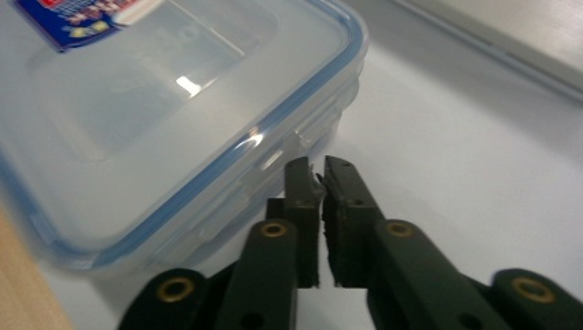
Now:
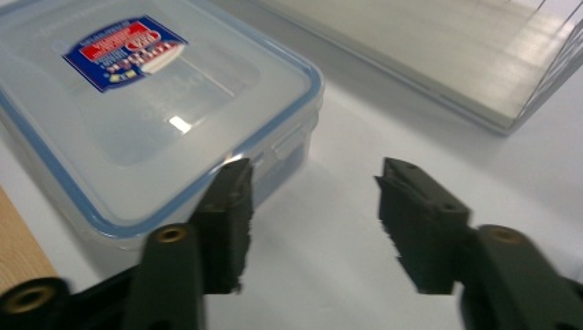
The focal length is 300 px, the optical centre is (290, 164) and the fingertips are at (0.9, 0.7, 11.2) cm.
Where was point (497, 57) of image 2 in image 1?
out of view
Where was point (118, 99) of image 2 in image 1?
[84, 63]
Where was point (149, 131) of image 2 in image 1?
[127, 108]
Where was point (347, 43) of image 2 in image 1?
out of view
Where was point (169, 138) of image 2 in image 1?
[156, 117]
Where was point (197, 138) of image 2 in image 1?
[194, 116]
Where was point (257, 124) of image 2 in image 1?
[276, 97]
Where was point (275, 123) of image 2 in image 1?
[301, 96]
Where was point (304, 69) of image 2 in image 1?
[339, 18]
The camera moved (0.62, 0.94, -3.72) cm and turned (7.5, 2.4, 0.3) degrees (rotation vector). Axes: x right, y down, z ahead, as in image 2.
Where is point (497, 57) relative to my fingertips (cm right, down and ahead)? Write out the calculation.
In image 1: out of view, so can't triangulate
Estimated depth ≈ 23.9 cm
Right of the camera ≈ 16.6 cm
Down from the camera ≈ -8.7 cm
From the fingertips = (right, down, depth) − fingertips = (16.6, -8.7, 23.9) − (0.9, 0.7, 11.2) = (15.7, -9.4, 12.7) cm
Between the fingers? no
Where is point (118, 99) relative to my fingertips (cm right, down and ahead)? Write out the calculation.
In image 1: (84, 63)
Lens distortion: small
Without the rotation = (84, 63) rotated by (-7.5, -2.4, -0.3) degrees = (72, 104)
Parallax in x = 72 − 118 = -46 px
Pixels from centre = 72 − 290 = -218 px
Depth = (focal length × move right − pixels from centre × move ahead) / parallax = (300 × 0.62 − (-218) × (-3.72)) / (-46) = (186 − 810.96) / (-46) = -624.96 / (-46) = 13.6 cm
Right of the camera = (x − centre x) × depth / focal length = (118 − 290) × 13.6 / 300 = -7.8 cm
Down from the camera = (y − centre y) × depth / focal length = (99 − 164) × 13.6 / 300 = -2.9 cm
From the fingertips = (right, down, depth) − fingertips = (-7.8, -2.9, 13.6) − (0.9, 0.7, 11.2) = (-8.7, -3.6, 2.4) cm
Between the fingers? no
